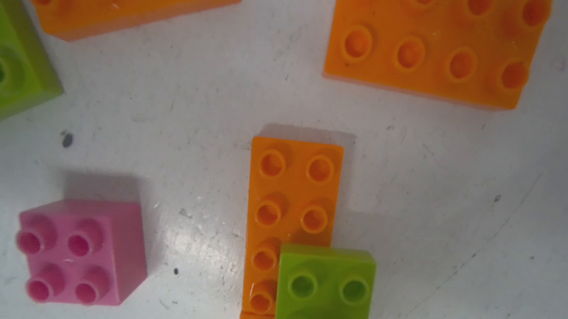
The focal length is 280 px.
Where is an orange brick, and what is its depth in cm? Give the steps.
Location: (434, 31)
Endpoints: (335, 12), (534, 52)
Apparent size = √((534 - 335)² + (52 - 12)²) = 203 px
True size ≈ 6.2 cm
Distance = focal length · true size / apparent size = 280 · 6.2 / 203 = 8.6 cm
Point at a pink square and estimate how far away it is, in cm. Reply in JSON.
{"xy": [79, 240], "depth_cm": 9.5}
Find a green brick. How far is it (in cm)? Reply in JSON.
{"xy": [326, 278], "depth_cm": 8.9}
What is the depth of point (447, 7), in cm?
8.4
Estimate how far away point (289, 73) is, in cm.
9.6
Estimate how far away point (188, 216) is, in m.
0.108
